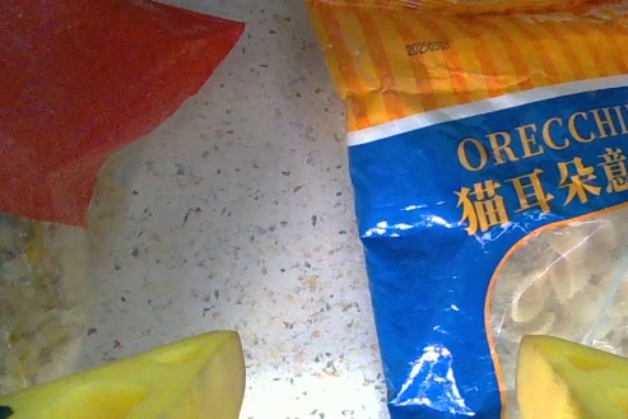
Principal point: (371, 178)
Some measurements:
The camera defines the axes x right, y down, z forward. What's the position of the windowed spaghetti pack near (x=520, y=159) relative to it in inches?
2.0, -0.3, 6.8
